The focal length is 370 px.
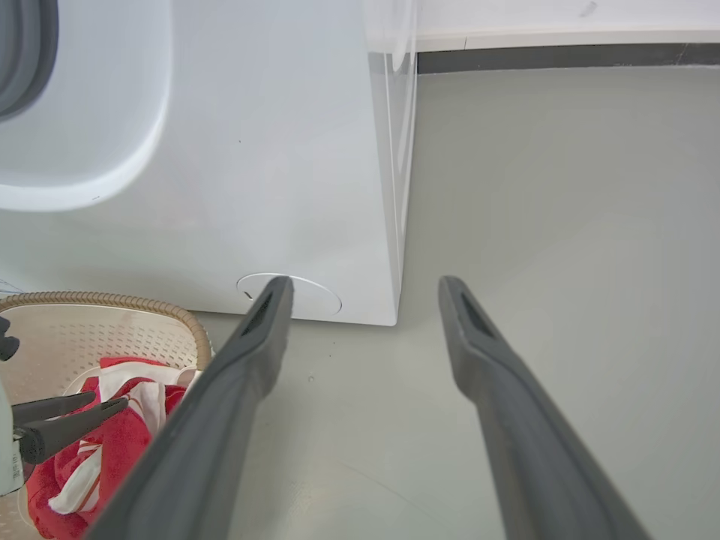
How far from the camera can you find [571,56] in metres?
0.694

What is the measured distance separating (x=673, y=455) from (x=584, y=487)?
0.427 m

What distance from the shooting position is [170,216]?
0.300m

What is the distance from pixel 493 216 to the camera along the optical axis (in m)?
0.543

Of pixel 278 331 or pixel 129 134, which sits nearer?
pixel 278 331

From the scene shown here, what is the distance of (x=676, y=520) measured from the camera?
322 millimetres

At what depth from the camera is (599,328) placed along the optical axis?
1.409 ft

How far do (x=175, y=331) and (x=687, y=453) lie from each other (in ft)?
1.707

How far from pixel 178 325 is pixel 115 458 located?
5.29 inches

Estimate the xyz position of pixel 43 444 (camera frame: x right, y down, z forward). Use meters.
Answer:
(-0.219, 0.121, 0.246)

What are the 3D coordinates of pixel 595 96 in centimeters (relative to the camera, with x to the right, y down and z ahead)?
(43.0, -31.7, 65.7)

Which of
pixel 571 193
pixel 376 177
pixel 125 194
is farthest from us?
pixel 571 193

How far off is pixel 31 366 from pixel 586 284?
681mm

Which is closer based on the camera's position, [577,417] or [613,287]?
[577,417]

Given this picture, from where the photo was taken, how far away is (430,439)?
39.1 cm

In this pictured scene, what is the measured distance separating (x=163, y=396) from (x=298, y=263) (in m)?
0.191

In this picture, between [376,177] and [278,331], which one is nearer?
[278,331]

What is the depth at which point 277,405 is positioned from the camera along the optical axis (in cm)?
43.4

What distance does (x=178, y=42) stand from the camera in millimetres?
175

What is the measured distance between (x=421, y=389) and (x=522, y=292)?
0.593ft

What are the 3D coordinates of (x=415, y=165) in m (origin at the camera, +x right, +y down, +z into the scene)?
(0.094, -0.179, 0.628)

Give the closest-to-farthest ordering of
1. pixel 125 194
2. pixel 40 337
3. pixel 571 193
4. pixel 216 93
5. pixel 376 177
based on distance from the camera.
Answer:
1. pixel 216 93
2. pixel 376 177
3. pixel 125 194
4. pixel 40 337
5. pixel 571 193

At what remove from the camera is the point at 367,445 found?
39.7 cm
